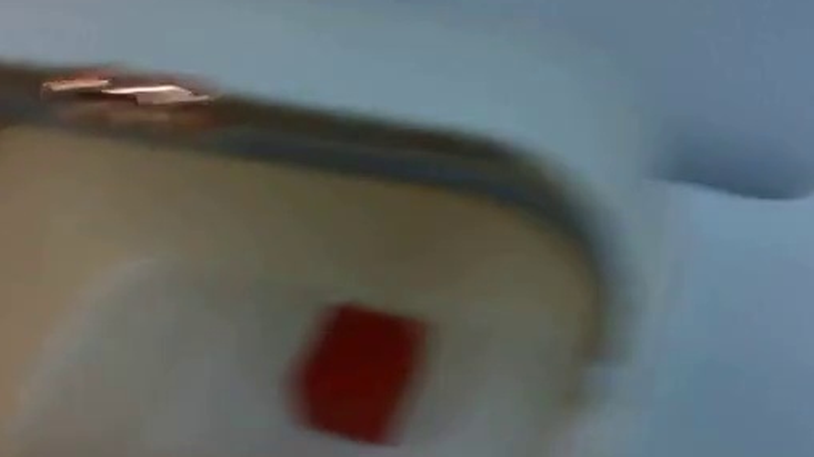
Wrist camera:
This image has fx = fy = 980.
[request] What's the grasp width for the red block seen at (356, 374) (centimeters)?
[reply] 5.2 cm
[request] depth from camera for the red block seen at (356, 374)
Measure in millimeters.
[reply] 474 mm
